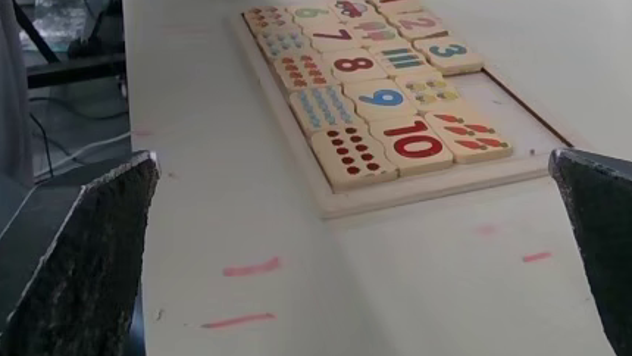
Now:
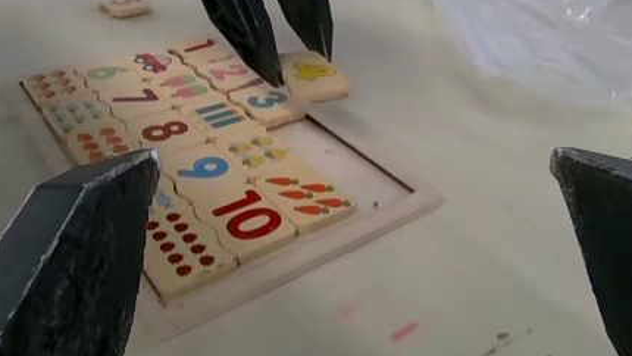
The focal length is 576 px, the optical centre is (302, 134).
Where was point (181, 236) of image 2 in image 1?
[355, 145]
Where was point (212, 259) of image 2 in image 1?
[377, 166]
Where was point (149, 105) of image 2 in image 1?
[342, 42]
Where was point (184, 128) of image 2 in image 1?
[370, 64]
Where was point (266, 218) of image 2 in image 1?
[429, 144]
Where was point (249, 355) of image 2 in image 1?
[396, 241]
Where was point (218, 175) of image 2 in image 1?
[393, 105]
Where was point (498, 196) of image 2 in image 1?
out of view
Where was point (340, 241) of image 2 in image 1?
[492, 174]
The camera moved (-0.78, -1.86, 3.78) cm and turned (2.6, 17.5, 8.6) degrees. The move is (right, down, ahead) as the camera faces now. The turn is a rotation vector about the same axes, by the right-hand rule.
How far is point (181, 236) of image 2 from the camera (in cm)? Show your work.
In image 1: (355, 145)
Lens distortion: small
Without the rotation = (355, 145) rotated by (-2.6, -17.5, -8.6) degrees = (181, 177)
Shift in y = 177 - 236 = -59 px
Pixels from centre = 177 - 134 = 43 px
Depth = (focal length * move down - pixels from centre * move ahead) / shift = (576 * (-1.86) - 43 * 3.78) / (-59) = (-1071.36 - 162.54) / (-59) = -1233.9 / (-59) = 20.9 cm
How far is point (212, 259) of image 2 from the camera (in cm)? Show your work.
In image 1: (377, 166)
Lens distortion: small
Without the rotation = (377, 166) rotated by (-2.6, -17.5, -8.6) degrees = (206, 194)
Shift in y = 194 - 259 = -65 px
Pixels from centre = 194 - 134 = 60 px
Depth = (focal length * move down - pixels from centre * move ahead) / shift = (576 * (-1.86) - 60 * 3.78) / (-65) = (-1071.36 - 226.8) / (-65) = -1298.16 / (-65) = 20.0 cm
